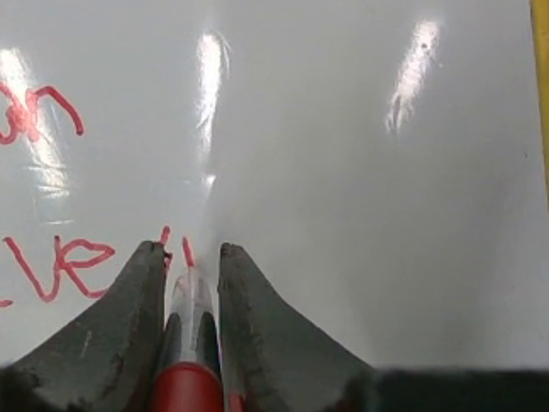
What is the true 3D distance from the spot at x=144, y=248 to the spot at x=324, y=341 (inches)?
It comes to 2.3 in.
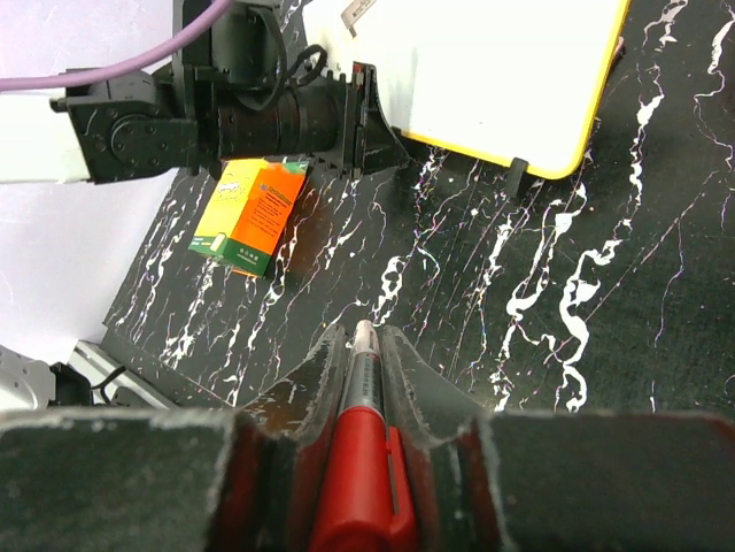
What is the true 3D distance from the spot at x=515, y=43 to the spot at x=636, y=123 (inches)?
It comes to 4.6 in.
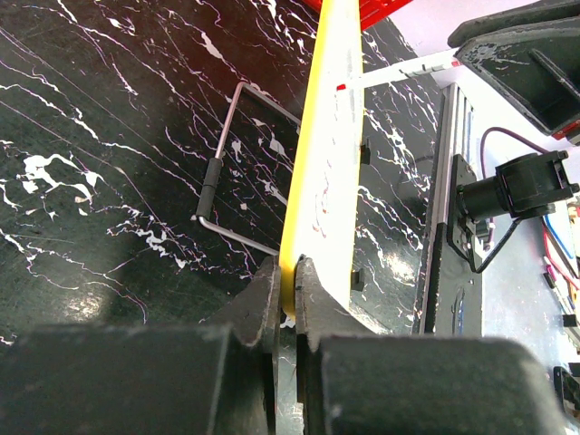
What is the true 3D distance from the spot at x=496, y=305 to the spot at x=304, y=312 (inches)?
It comes to 23.8 in.
